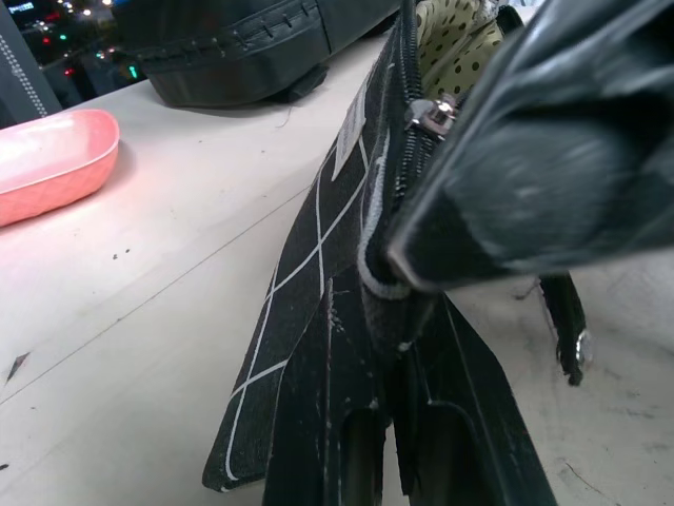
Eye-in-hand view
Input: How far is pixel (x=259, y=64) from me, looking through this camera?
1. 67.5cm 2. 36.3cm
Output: 2.
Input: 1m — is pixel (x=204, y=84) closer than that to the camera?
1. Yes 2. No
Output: 1.
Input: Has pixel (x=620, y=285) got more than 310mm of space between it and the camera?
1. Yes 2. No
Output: 2.
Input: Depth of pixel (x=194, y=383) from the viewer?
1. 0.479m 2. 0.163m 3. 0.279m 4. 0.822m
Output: 2.
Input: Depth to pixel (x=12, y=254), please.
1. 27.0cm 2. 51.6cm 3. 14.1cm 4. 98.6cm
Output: 1.
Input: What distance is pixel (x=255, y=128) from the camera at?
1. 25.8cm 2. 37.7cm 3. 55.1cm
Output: 2.
